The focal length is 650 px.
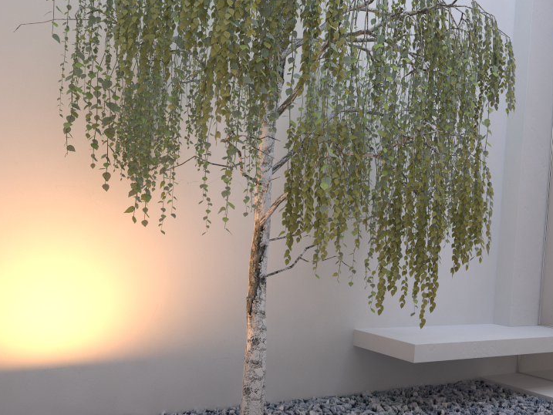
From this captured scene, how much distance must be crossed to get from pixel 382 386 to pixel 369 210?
3.77 feet

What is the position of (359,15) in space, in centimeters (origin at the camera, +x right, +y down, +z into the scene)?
(48, -118, 414)

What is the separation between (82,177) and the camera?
353 centimetres

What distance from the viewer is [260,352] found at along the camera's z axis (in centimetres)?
321

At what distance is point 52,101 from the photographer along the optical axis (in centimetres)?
350

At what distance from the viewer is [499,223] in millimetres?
4553

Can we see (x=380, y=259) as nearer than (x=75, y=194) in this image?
Yes

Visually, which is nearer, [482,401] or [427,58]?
[427,58]

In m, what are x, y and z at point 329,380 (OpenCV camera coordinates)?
(0.33, 1.07, 4.00)

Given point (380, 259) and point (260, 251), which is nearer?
point (380, 259)

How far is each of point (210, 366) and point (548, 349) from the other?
6.75ft

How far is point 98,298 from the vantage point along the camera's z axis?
3.54 metres

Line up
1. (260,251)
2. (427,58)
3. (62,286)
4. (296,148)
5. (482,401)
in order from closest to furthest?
(296,148), (427,58), (260,251), (62,286), (482,401)

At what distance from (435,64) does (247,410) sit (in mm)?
1820

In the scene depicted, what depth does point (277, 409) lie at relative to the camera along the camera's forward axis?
12.1 feet

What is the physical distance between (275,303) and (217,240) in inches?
19.5

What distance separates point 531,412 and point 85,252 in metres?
2.54

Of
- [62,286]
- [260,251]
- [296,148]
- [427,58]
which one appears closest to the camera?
[296,148]

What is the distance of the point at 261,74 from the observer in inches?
95.2

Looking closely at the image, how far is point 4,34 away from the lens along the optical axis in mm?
3439

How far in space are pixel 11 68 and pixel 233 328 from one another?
5.34 feet

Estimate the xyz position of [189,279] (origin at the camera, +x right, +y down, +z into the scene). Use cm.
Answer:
(-44, 39, 371)

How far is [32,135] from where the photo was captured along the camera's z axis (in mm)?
3463
